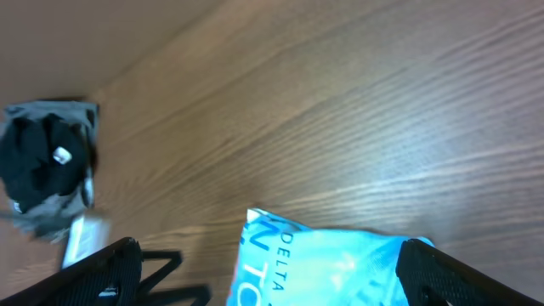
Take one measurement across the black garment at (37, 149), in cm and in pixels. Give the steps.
Real size ≈ 17.9 cm
Edge pixels: (24, 118), (56, 193)
Size in pixels = √((56 - 24)² + (193 - 118)²) = 82 px
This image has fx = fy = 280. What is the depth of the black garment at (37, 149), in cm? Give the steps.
Depth = focal length · real size / size in pixels = 280 · 17.9 / 82 = 61.1 cm
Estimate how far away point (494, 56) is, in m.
0.28
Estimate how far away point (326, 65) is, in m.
0.38
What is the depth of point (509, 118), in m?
0.27
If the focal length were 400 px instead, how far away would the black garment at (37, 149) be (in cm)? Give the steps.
Depth = focal length · real size / size in pixels = 400 · 17.9 / 82 = 87.3 cm
